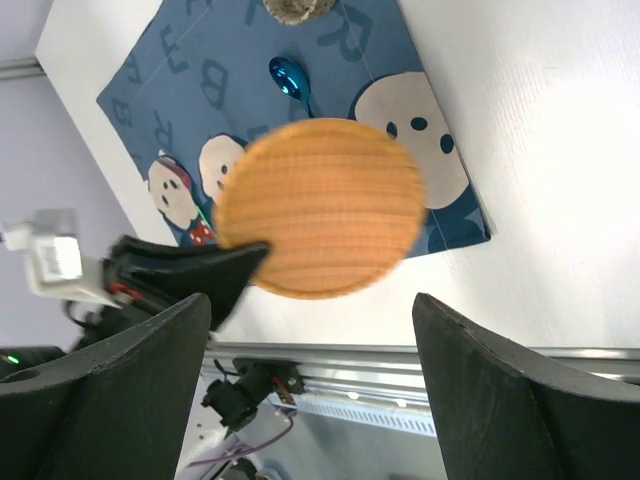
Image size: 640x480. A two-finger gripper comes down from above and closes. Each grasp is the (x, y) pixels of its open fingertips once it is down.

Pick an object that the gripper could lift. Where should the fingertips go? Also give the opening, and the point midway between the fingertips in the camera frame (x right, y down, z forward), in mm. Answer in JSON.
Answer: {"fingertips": [[270, 82], [315, 68]], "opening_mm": 68, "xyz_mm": [-31, -185, 431]}

